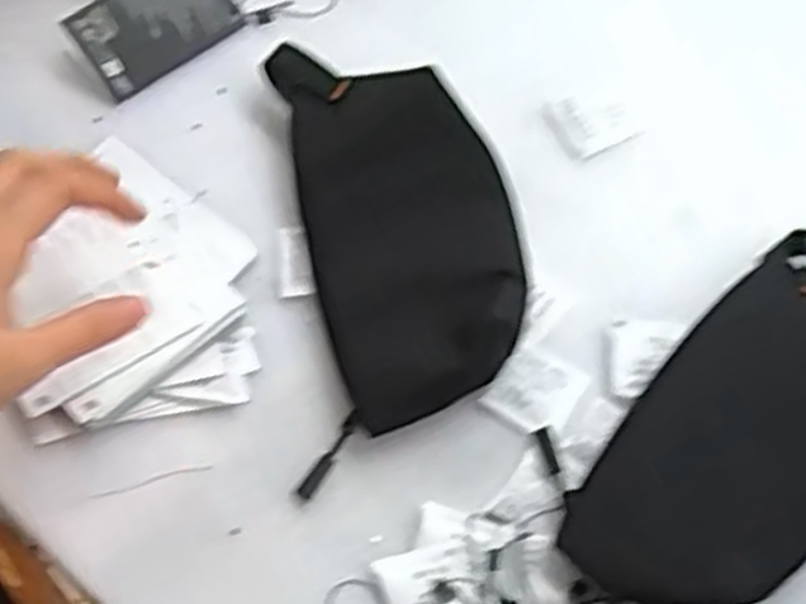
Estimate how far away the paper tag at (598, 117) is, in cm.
53.1
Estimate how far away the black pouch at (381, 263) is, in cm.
47.5
